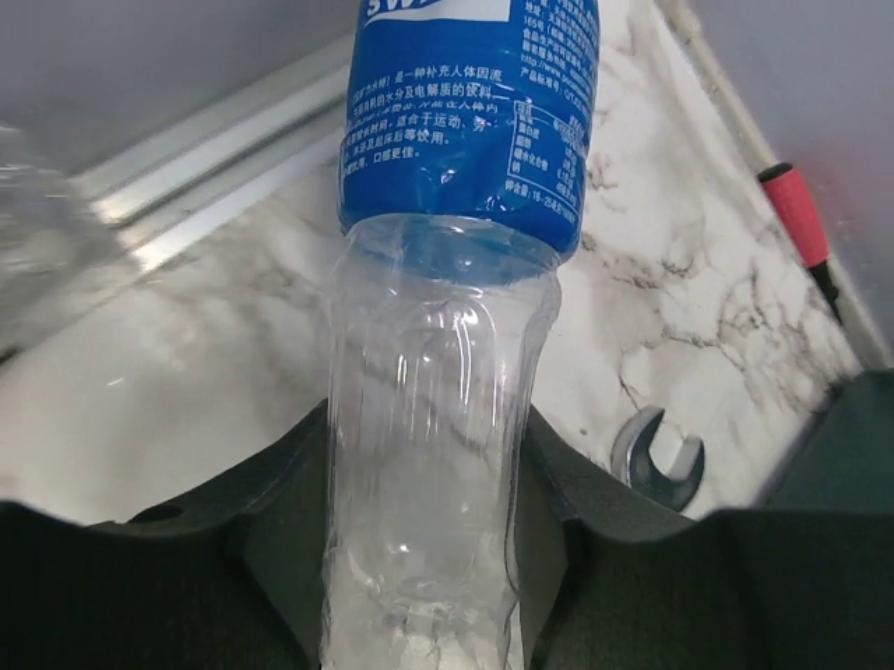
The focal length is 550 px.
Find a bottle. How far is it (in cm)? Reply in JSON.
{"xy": [461, 219], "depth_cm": 11.0}
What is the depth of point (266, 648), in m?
0.082
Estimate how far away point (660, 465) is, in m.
0.229
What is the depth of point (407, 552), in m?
0.113
